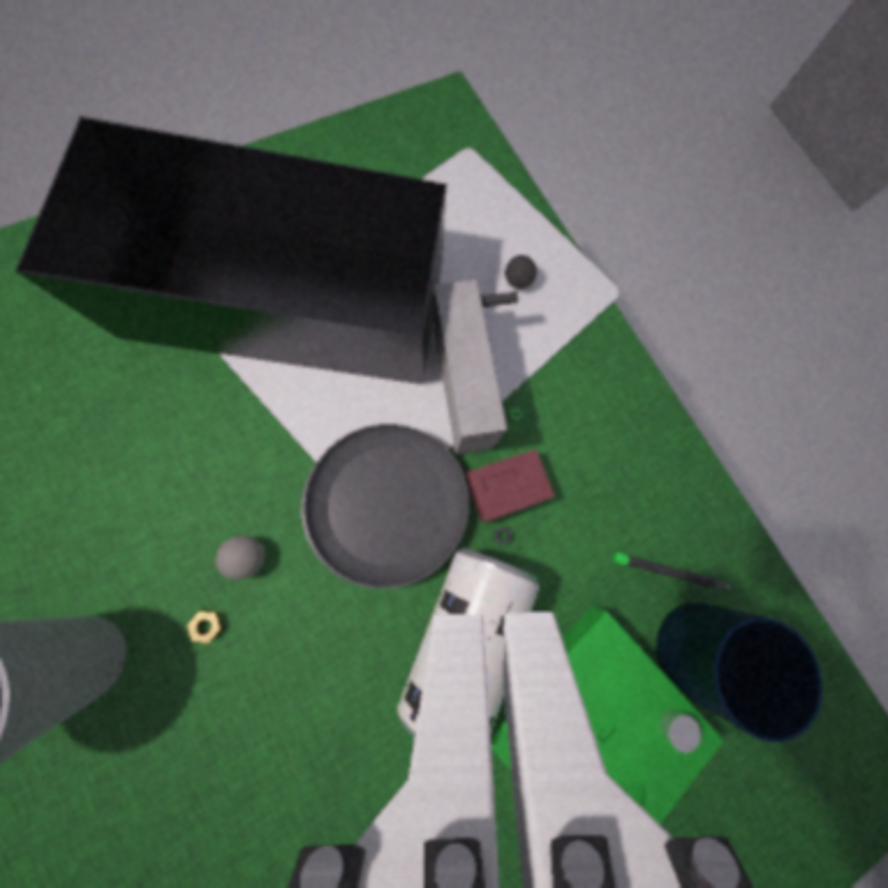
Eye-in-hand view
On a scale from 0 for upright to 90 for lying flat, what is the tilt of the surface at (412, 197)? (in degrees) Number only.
0
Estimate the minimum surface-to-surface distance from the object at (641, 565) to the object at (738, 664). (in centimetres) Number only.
1.4
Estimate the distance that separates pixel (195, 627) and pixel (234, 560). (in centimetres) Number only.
6.3
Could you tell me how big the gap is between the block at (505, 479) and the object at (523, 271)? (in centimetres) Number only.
15.5
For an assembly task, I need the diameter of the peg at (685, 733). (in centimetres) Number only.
2.3
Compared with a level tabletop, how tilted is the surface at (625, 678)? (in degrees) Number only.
0
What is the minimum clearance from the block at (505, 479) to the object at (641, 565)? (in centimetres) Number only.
7.4
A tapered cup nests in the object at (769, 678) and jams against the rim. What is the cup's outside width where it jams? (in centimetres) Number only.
7.2
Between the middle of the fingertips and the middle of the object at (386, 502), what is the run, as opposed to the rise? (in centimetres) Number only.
6.9
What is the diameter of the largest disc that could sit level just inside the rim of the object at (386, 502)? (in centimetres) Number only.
12.7
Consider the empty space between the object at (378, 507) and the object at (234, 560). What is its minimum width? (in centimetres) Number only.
3.5
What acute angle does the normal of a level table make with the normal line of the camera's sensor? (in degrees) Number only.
13
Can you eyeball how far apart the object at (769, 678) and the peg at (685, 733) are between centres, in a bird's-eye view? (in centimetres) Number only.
6.2
